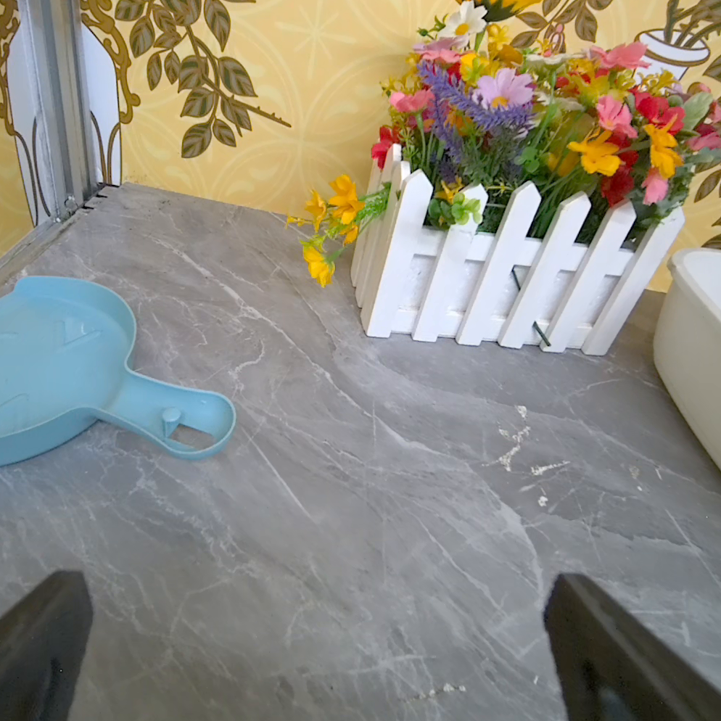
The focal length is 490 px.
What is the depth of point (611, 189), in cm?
31.5
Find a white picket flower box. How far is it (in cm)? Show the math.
Position in the image: (433, 281)
Endpoints: (496, 340), (530, 182)
Span in the image = sqrt((530 - 496)^2 + (340 - 182)^2) = 162 px
Actual span ≈ 11.9 cm
Depth = focal length * actual span / span in the image = 490 * 11.9 / 162 = 36.0 cm
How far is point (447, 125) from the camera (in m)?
0.265
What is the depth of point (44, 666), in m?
0.085
